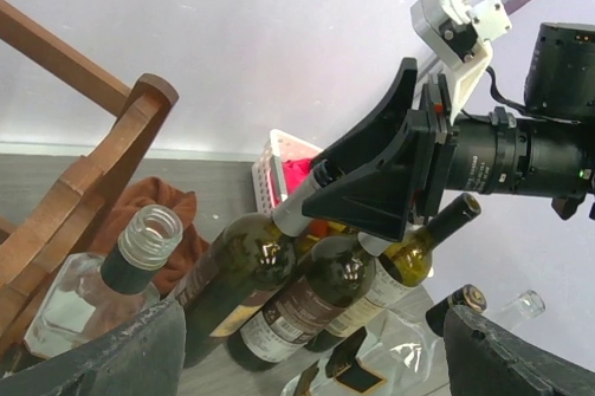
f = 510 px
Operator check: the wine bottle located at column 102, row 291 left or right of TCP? left
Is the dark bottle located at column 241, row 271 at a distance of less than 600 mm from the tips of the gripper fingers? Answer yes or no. yes
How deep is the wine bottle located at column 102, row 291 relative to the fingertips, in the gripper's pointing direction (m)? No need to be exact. 0.09 m
